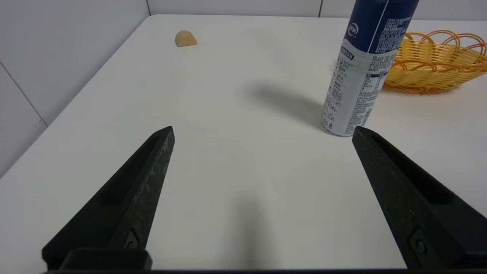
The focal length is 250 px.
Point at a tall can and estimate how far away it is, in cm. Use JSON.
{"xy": [381, 16], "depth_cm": 19.2}
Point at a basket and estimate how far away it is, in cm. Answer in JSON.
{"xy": [433, 67], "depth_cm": 29.6}
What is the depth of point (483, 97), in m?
0.339
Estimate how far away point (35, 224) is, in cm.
20.1
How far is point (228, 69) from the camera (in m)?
0.390
